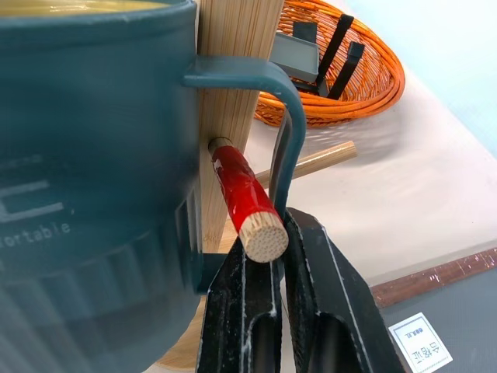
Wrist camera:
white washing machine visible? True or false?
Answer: false
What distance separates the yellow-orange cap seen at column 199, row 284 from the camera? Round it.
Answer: I can't answer that: there isn't a yellow-orange cap in the photo.
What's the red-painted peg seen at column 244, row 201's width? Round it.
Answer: 1 cm
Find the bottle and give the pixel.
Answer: I don't see any bottle in this image.
